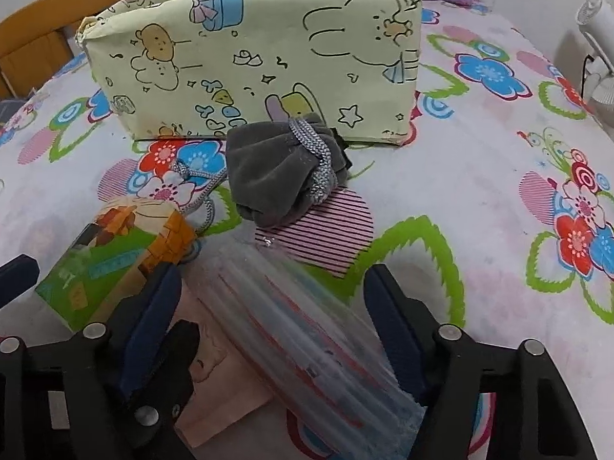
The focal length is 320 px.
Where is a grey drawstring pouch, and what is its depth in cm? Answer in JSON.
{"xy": [279, 165], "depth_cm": 14.0}
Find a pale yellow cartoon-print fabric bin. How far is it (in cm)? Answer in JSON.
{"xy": [210, 49], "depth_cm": 15.0}
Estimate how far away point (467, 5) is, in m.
0.372
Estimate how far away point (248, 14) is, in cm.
13.1
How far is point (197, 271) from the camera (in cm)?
14.5
